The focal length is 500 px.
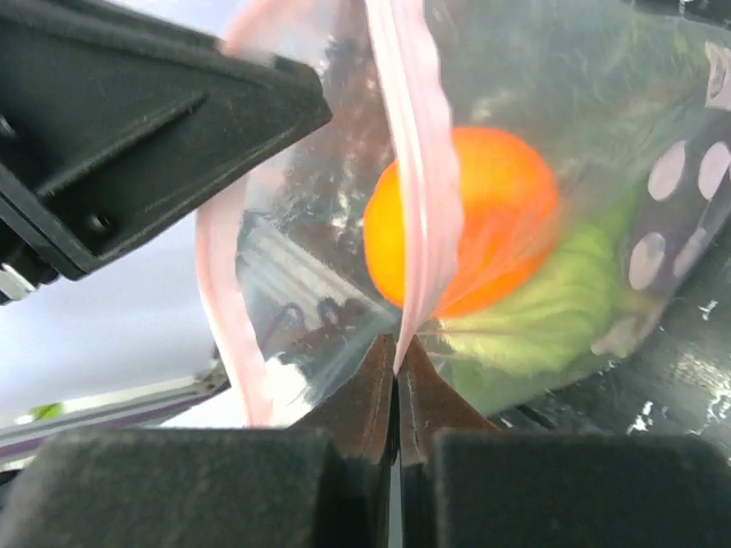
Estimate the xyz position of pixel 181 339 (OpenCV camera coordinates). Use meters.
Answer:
(-0.272, 0.098, 0.755)

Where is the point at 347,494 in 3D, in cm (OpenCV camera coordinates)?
(-0.2, 2.1, 4.6)

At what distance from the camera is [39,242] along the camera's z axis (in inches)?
5.38

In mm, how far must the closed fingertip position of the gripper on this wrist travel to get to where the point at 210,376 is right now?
719

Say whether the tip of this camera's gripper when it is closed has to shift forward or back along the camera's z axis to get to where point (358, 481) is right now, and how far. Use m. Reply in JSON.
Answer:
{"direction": "back", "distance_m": 0.104}

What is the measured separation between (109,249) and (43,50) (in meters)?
0.051

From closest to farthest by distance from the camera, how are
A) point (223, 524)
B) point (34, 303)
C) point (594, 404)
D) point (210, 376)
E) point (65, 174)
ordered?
point (223, 524)
point (65, 174)
point (594, 404)
point (34, 303)
point (210, 376)

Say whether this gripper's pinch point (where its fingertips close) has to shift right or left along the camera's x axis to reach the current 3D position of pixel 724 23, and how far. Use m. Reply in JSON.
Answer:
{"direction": "right", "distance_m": 0.253}

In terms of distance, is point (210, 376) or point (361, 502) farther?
point (210, 376)

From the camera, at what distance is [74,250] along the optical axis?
0.137 m

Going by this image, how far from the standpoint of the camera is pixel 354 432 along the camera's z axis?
7.6cm

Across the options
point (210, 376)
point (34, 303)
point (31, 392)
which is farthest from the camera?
point (210, 376)

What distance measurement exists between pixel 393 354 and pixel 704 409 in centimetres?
35.7

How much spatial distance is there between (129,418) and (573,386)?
0.585 m

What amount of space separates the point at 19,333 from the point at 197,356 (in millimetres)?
250

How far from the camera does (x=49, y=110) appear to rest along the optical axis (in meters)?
0.129

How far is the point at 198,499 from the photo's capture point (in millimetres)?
31

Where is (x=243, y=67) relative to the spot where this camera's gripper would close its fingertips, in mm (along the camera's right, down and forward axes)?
(-42, -76, -14)

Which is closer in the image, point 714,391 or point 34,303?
point 714,391

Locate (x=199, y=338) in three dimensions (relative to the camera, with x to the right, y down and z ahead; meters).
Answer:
(-0.254, 0.099, 0.781)

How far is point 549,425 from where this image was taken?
44.2 centimetres

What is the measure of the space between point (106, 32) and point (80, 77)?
14mm

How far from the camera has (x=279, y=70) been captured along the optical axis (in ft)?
0.460

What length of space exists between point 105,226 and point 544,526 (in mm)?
142

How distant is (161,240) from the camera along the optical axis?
658mm

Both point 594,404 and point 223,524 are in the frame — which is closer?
point 223,524

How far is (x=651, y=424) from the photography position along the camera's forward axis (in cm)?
38.3
